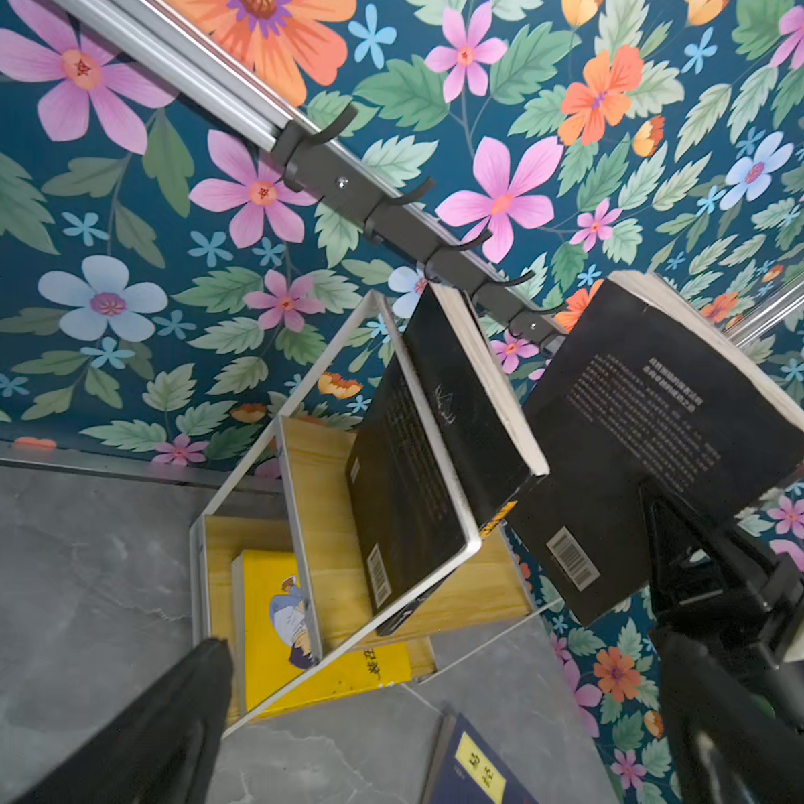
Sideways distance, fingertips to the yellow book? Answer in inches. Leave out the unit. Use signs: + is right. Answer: -6.9
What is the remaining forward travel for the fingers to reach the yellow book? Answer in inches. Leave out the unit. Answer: 9.7
